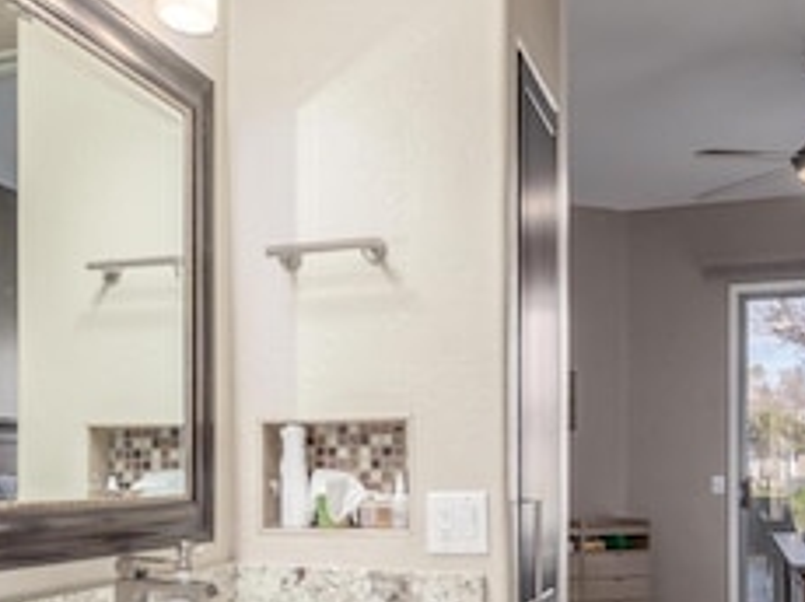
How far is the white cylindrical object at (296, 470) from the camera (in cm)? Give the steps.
Opposite edges: (296, 423), (296, 529)
True span ≈ 23.3 cm
Apparent span = 529 − 423 = 106 px
Focal length ≈ 1110 px
Distance = focal length × true span / apparent span = 1110 × 23.3 / 106 = 244.0 cm
